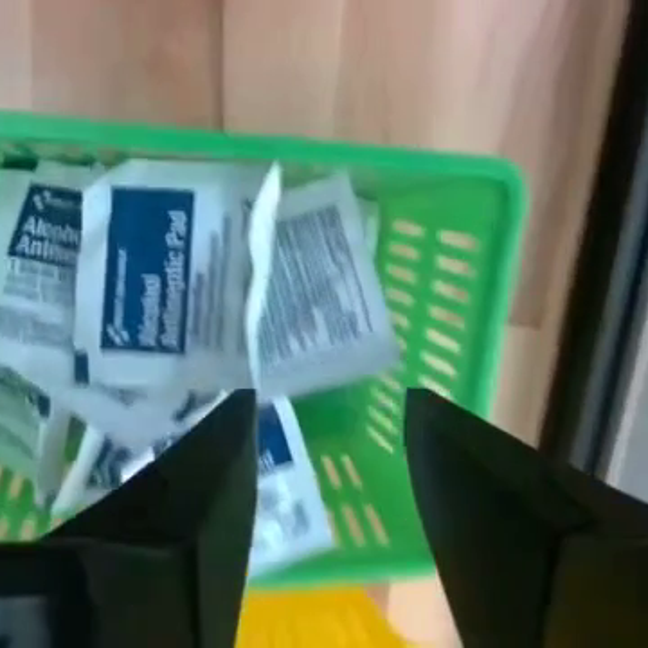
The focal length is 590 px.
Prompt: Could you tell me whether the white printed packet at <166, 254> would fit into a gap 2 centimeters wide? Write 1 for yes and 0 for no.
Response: 0

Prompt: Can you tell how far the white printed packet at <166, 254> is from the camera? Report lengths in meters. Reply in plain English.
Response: The range from the camera to the white printed packet at <166, 254> is 0.129 meters.

